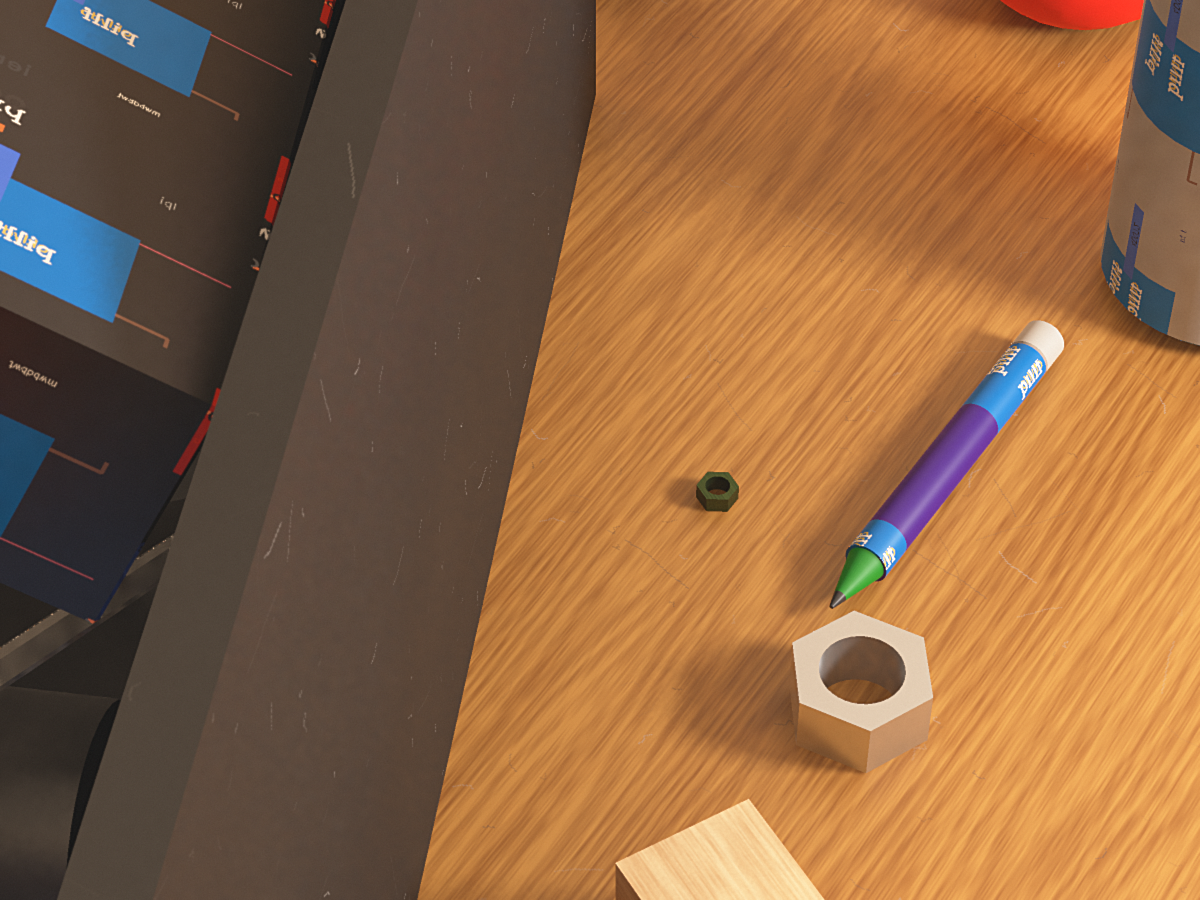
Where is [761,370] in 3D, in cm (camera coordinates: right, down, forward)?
(4.4, -2.2, 80.0)

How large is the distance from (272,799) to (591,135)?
1.312 feet

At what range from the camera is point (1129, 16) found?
2.864ft

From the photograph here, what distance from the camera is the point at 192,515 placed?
0.470 metres

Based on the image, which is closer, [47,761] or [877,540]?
[47,761]

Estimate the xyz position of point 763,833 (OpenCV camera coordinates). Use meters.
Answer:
(0.036, 0.084, 0.645)

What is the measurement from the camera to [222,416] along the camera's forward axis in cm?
48.5

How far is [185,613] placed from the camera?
0.456m

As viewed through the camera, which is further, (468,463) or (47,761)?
(468,463)

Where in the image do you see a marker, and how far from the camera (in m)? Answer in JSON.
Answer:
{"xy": [948, 459], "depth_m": 0.761}

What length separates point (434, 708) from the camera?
67.8 cm

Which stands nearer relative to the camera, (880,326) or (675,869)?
(675,869)

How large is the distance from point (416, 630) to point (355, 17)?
0.147m

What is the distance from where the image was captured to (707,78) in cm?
88.3

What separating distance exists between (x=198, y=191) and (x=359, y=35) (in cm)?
4.2

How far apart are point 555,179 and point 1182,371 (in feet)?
0.586

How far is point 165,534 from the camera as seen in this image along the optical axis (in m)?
0.688

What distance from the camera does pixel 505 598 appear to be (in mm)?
745
